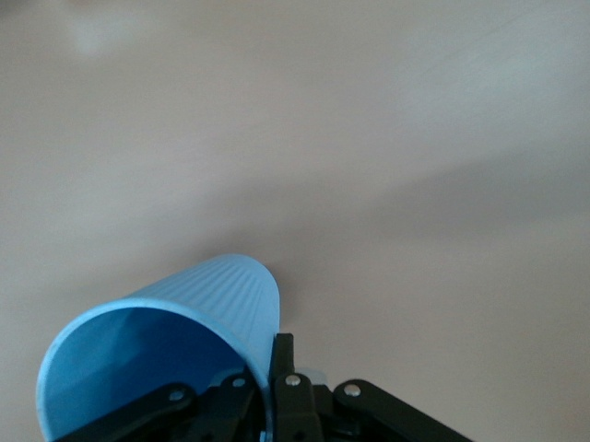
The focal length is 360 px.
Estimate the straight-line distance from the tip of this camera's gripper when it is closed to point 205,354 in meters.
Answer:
0.06

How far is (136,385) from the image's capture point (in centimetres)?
16.6

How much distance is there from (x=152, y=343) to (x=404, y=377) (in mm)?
342

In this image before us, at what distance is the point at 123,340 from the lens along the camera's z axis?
0.530 feet

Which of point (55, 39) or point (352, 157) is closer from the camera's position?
point (352, 157)

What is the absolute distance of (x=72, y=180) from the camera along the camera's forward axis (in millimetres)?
448

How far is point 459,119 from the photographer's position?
35.4 centimetres

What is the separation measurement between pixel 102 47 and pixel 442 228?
0.43 m

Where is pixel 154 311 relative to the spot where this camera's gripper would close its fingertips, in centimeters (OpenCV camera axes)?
(-6.2, -1.4, 1.7)

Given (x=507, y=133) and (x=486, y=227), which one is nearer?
(x=507, y=133)

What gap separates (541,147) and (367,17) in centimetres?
21.4

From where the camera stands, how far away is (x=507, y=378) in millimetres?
404

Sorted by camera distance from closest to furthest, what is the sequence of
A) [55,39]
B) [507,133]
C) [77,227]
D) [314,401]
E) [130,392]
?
[314,401] → [130,392] → [507,133] → [55,39] → [77,227]

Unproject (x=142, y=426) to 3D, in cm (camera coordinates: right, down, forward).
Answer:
(-4.2, 5.5, 9.6)

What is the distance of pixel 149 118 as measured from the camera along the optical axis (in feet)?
1.35

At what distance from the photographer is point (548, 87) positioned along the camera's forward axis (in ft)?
1.09

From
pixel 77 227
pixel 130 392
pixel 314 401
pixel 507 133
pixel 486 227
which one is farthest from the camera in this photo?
pixel 77 227

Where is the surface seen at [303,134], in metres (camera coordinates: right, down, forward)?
(0.007, -0.095, 0.386)

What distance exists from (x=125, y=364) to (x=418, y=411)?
130 mm

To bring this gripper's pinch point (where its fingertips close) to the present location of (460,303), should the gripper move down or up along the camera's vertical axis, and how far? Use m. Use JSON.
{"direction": "down", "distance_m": 0.030}

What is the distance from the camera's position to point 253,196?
41.1cm

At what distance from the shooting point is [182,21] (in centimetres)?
38.1

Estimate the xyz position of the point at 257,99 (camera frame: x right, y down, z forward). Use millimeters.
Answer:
(-43, -133, 387)

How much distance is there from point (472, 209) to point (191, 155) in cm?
31.5

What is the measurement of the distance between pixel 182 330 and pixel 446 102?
0.32m

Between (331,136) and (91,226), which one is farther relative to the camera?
(91,226)

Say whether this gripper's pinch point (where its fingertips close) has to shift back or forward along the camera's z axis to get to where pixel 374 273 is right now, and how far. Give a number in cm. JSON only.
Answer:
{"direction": "forward", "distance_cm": 24.2}
